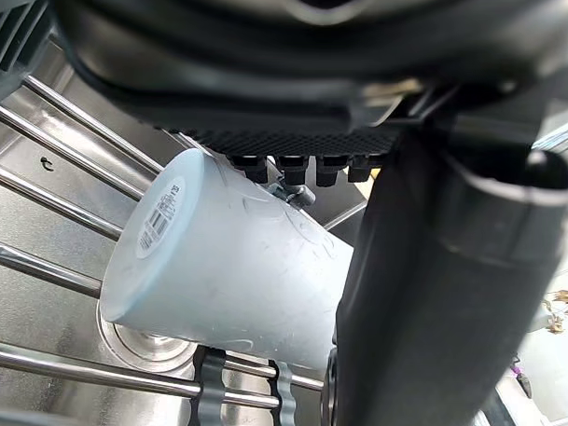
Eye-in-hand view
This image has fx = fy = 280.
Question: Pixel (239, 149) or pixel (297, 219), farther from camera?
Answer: pixel (297, 219)

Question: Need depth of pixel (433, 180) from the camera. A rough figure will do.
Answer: 5 cm

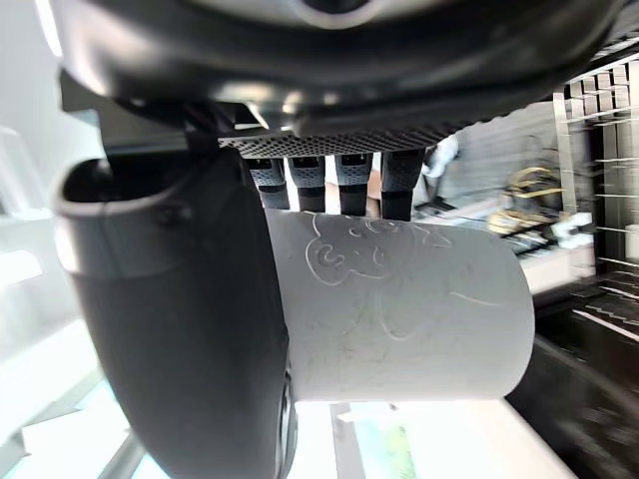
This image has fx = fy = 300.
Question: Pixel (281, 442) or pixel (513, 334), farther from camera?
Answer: pixel (513, 334)

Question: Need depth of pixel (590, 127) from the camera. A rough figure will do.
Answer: 40 cm

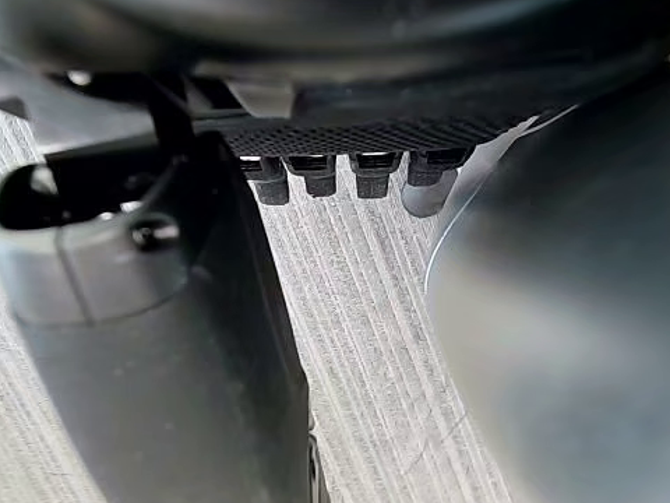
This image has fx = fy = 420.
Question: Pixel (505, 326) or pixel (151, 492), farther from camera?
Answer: pixel (505, 326)

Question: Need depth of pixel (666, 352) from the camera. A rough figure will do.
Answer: 7 cm

